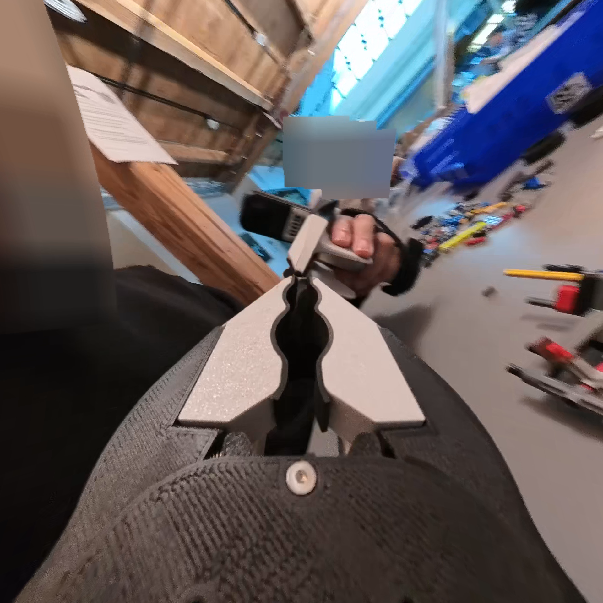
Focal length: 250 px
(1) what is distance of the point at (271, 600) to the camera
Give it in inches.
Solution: 1.4 inches or so.
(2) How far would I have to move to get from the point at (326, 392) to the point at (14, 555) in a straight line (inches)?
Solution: approx 8.6 inches
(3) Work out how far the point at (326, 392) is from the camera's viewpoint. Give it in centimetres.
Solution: Around 7.1 centimetres.
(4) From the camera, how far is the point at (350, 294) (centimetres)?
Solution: 21.0 centimetres from the camera.
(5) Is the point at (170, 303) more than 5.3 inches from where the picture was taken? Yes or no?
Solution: Yes
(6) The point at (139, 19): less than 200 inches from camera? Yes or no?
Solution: Yes
